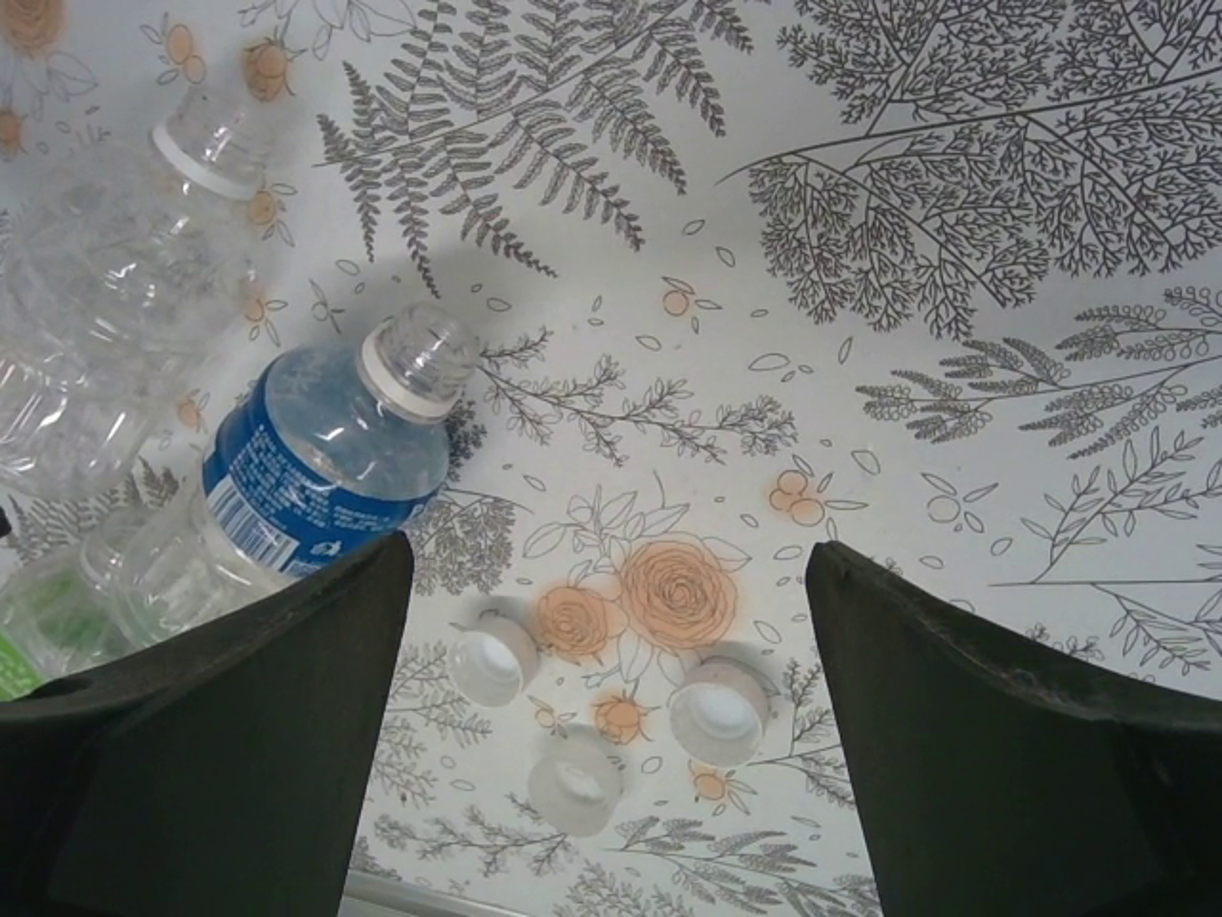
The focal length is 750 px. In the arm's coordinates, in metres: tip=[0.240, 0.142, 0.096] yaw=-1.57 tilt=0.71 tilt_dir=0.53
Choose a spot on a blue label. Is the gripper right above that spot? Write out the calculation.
Blue label: pixel (281, 514)
Going straight down, the gripper lands at: (722, 449)
Gap right in the picture: about -0.111 m
Gap up in the picture: about -0.016 m
Picture right, in the arm's axes = (cos(yaw), sin(yaw)) = (cos(-1.57), sin(-1.57)) = (0.001, -1.000)
Picture up, in the arm's axes = (-sin(yaw), cos(yaw)) = (1.000, 0.001)
Move = gap right * picture right + gap up * picture up = -0.111 * (0.001, -1.000) + (-0.016) * (1.000, 0.001) = (-0.016, 0.111) m
New position = tip + move = (0.240, 0.142) + (-0.016, 0.111) = (0.224, 0.253) m
Distance to move = sqrt((-0.016)^2 + 0.111^2) = 0.112 m
Lined up (within 0.02 m)? 0.112 >= 0.02, so no
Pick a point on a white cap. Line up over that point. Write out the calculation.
White cap: pixel (718, 707)
Going straight down, the gripper lands at: (722, 449)
Gap right in the picture: about 0.005 m
Gap up in the picture: about -0.082 m
Picture right, in the arm's axes = (cos(yaw), sin(yaw)) = (cos(-1.57), sin(-1.57)) = (0.001, -1.000)
Picture up, in the arm's axes = (-sin(yaw), cos(yaw)) = (1.000, 0.001)
Move = gap right * picture right + gap up * picture up = 0.005 * (0.001, -1.000) + (-0.082) * (1.000, 0.001) = (-0.082, -0.005) m
New position = tip + move = (0.240, 0.142) + (-0.082, -0.005) = (0.158, 0.137) m
Distance to move = sqrt((-0.082)^2 + (-0.005)^2) = 0.082 m
Lined up already (within 0.02 m)? 0.082 >= 0.02, so no
